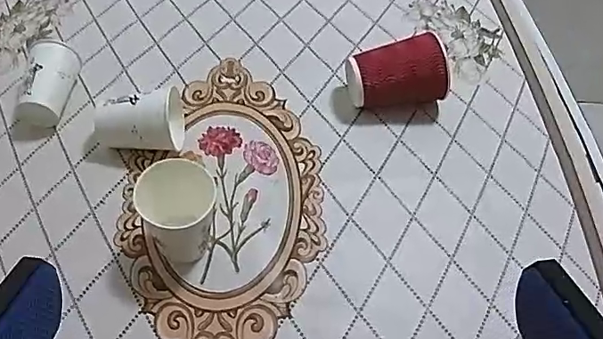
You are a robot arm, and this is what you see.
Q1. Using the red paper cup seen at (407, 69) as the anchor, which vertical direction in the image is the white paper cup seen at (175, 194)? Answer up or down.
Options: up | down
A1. down

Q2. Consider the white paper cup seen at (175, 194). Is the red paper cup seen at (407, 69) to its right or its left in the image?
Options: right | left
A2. right

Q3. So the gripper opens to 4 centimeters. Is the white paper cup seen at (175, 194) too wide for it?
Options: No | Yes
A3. Yes

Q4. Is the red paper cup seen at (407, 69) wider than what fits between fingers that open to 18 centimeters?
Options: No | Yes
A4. No

